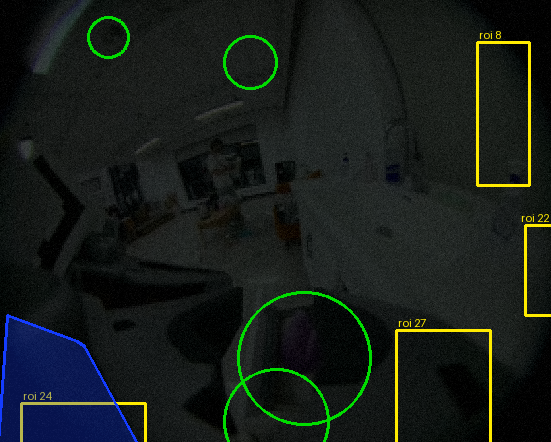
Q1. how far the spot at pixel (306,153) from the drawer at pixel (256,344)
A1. 2.59 meters

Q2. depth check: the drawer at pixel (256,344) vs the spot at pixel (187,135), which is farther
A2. The spot at pixel (187,135)

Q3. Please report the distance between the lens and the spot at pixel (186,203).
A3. 4.62 meters

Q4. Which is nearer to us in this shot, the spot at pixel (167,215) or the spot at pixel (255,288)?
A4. The spot at pixel (255,288)

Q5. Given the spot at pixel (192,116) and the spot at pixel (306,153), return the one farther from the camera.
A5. The spot at pixel (192,116)

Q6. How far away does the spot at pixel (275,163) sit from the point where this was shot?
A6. 3.90 meters

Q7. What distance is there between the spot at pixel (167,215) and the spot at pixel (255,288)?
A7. 5.37 meters

